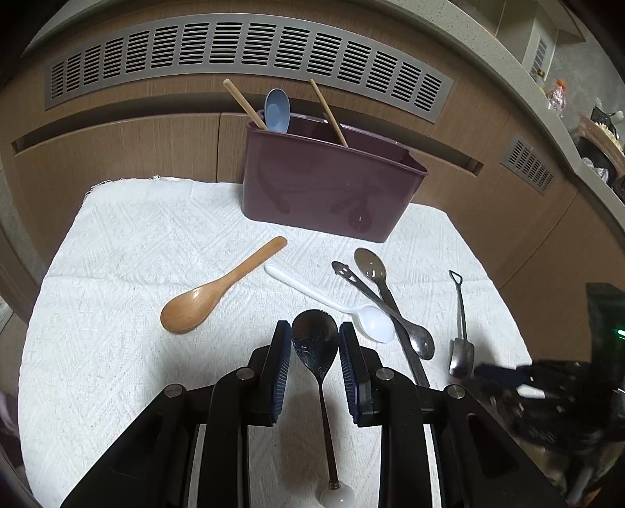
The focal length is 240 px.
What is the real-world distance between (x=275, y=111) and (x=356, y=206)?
13.7 centimetres

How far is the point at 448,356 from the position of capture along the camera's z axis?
194 mm

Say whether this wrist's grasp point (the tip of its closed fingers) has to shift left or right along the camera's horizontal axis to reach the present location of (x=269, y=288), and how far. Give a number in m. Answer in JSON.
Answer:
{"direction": "left", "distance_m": 0.037}

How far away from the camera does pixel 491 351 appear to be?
0.208 metres

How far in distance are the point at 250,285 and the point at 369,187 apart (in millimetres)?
145

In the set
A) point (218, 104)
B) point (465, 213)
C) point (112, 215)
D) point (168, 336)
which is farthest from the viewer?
point (465, 213)

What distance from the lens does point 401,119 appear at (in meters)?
0.266

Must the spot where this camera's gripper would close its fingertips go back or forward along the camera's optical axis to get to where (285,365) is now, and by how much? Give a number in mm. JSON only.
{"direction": "back", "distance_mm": 37}

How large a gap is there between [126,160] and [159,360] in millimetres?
275

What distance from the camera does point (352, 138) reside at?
0.831 ft

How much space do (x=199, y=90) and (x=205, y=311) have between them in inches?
9.51

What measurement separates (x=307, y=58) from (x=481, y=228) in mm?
504

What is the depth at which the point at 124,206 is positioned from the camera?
21.6 cm

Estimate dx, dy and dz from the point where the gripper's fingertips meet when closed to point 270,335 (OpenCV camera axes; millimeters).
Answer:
(-32, 19, 42)

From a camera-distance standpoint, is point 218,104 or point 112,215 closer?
point 112,215

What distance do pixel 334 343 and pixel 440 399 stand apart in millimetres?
67

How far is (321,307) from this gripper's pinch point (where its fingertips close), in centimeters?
7.0

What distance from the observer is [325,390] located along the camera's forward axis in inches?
6.01

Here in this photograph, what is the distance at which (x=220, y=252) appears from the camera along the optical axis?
211 millimetres

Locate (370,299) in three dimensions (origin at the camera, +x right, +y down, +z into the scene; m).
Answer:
(0.052, 0.034, 0.217)

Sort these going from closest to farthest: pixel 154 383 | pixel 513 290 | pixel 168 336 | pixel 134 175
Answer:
pixel 154 383
pixel 168 336
pixel 134 175
pixel 513 290

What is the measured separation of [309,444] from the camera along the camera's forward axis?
4.90 inches

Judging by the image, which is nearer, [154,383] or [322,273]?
[154,383]

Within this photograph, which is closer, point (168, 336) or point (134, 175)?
point (168, 336)

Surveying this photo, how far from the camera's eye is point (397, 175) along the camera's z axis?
21.2 cm

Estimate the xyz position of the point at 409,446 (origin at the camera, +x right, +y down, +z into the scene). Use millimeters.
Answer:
(24, 47, 44)

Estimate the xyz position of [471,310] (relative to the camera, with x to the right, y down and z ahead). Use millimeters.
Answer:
(193, 57, 244)
